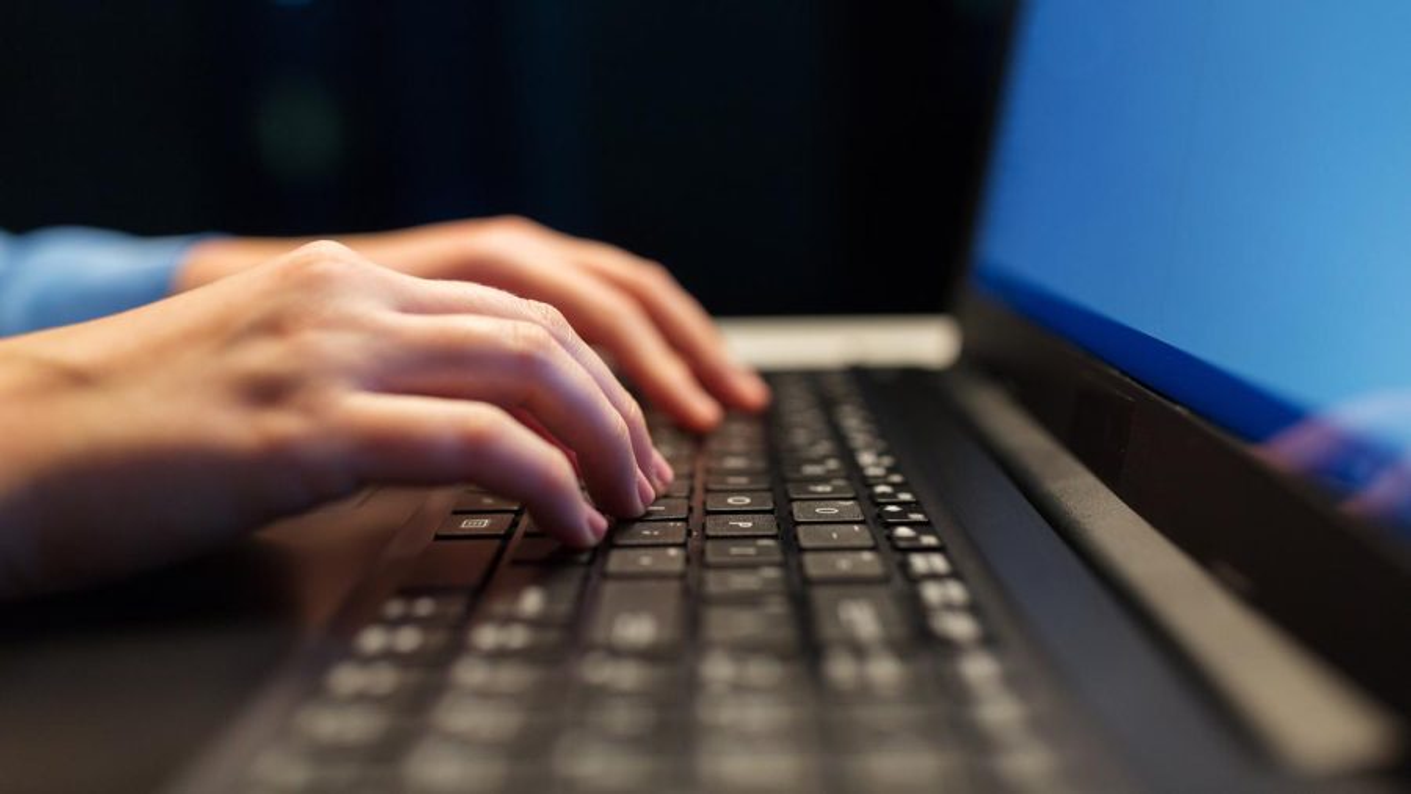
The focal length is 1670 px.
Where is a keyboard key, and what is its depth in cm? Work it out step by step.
Position in the image: (858, 615)
Edges: (812, 608), (906, 625)
Span in the image = sqrt((906 - 812)**2 + (625 - 608)**2) = 96 px
True span ~ 1.5 cm
Distance from the camera = focal length * true span / span in the image = 1670 * 1.5 / 96 = 26.1 cm
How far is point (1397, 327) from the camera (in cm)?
24.8
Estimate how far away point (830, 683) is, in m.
0.241
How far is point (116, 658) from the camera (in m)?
0.265
